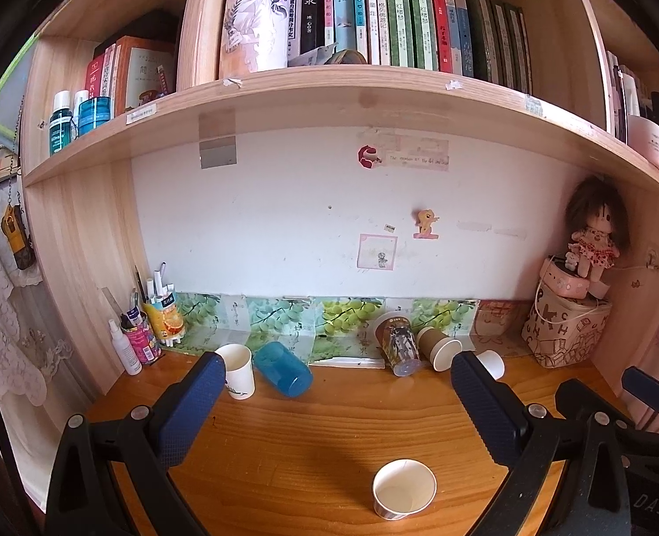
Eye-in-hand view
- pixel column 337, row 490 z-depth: 27.0 centimeters
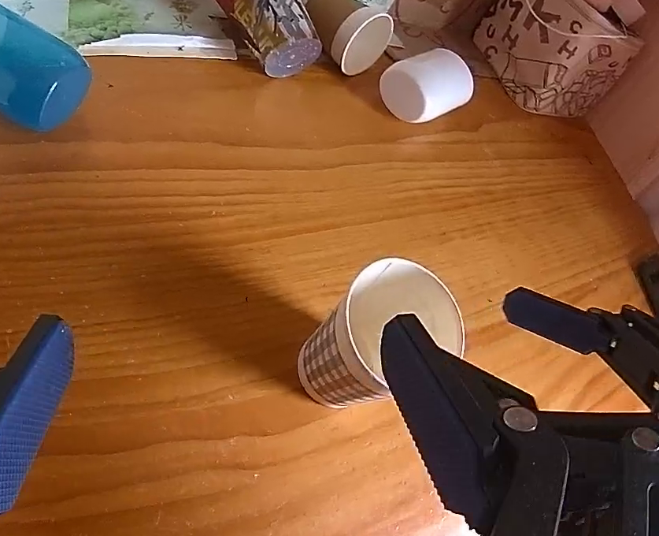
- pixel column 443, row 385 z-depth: 9.3 centimeters
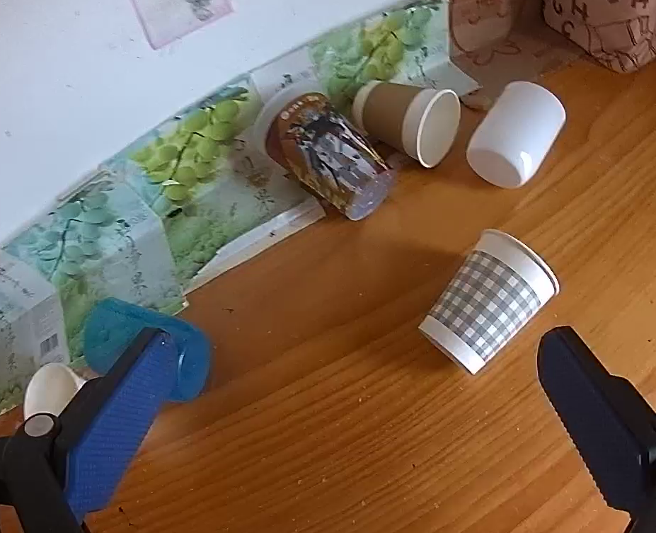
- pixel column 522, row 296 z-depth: 25.9 centimeters
